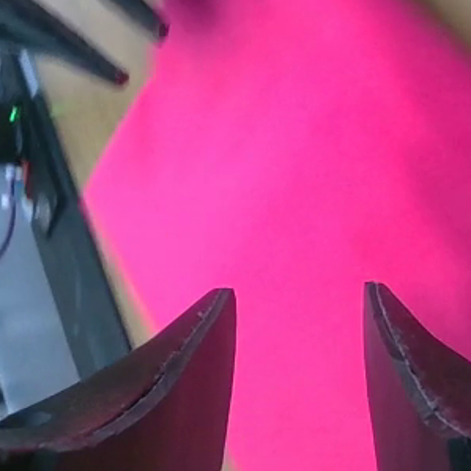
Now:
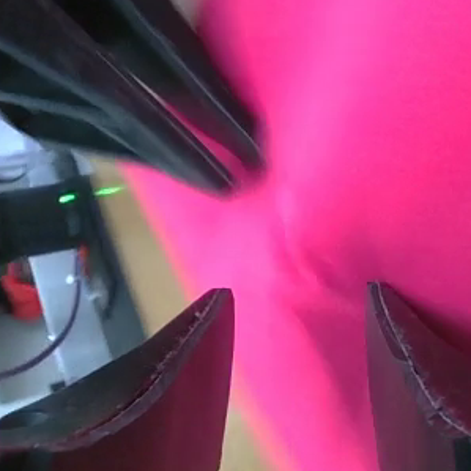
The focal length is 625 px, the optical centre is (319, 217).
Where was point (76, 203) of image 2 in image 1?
[21, 118]
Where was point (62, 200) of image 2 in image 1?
[11, 118]
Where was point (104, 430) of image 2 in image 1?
on the gripper
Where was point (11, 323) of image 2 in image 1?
out of view
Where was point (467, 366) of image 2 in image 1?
on the gripper
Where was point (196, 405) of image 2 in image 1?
on the gripper
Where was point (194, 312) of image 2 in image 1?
on the gripper
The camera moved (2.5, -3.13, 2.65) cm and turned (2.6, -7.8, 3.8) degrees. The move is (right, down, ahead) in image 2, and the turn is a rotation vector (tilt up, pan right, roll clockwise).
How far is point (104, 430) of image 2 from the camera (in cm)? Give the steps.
Same point in image 1: it moves with the camera, so can't triangulate
Depth by eye ≈ 6.7 cm
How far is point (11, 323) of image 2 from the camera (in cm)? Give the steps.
Same point in image 1: out of view, so can't triangulate
Depth by eye ≈ 228.6 cm
